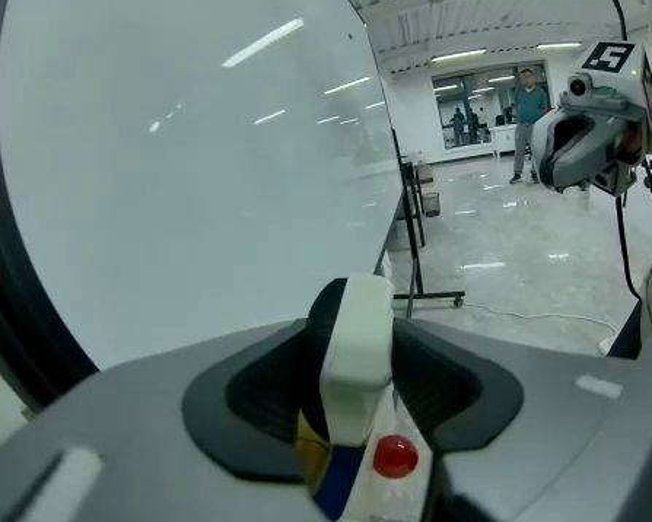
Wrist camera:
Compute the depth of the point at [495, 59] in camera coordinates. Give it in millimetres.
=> 2480 mm
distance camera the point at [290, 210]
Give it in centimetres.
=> 23 cm
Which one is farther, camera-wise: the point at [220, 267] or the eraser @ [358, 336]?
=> the point at [220, 267]
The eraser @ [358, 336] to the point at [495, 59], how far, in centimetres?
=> 578 cm
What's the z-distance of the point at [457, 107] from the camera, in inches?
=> 129 in
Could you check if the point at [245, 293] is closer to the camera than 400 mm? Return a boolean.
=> true
